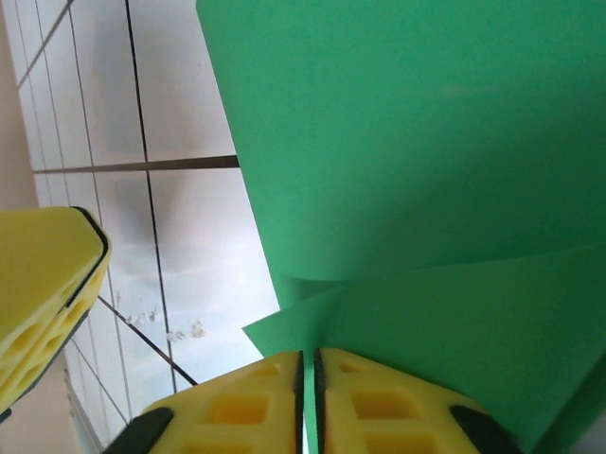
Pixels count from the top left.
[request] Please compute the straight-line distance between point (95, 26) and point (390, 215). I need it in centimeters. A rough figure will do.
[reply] Roughly 20 centimeters in a straight line.
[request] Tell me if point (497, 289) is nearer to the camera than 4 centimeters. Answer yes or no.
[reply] No.
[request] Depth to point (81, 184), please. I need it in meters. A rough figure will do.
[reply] Around 0.28 meters.
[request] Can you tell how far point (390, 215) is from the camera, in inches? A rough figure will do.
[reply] The depth is 3 inches.
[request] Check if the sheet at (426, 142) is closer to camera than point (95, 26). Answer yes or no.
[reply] Yes.
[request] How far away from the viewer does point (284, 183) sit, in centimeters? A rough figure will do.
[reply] Close to 10 centimeters.
